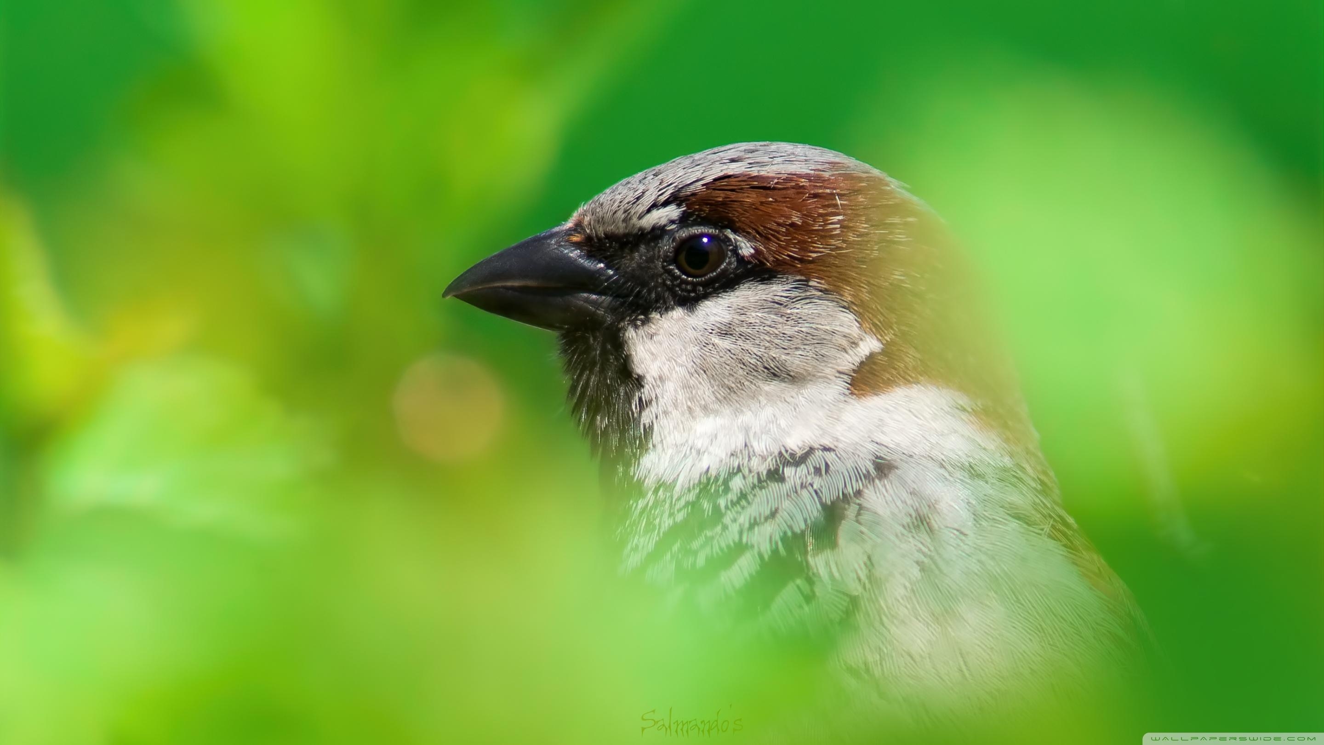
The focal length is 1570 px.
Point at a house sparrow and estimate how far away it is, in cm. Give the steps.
Pixel: (816, 423)
Edges: (593, 200), (1075, 683)
Size in the image = sqrt((1075 - 593)^2 + (683 - 200)^2) = 682 px
Actual size: about 5.1 cm
Depth = focal length * actual size / size in the image = 1570 * 5.1 / 682 = 11.7 cm
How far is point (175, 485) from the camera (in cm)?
7.1
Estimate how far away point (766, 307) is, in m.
0.12
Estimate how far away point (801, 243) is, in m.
0.12
